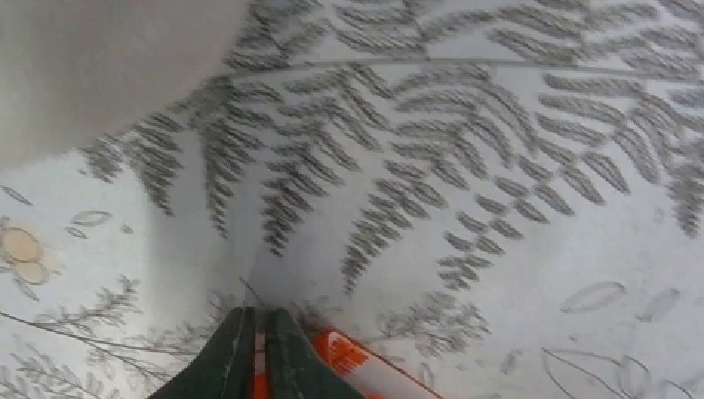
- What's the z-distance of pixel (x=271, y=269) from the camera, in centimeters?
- Roughly 14.2cm from the viewpoint.
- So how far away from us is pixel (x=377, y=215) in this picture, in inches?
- The camera is 5.3in from pixel (x=377, y=215).
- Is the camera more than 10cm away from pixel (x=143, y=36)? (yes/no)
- No
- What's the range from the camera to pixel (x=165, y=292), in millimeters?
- Around 147mm.
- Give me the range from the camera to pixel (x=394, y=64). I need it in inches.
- Somewhere near 4.6in.
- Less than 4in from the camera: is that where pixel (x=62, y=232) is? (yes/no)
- No
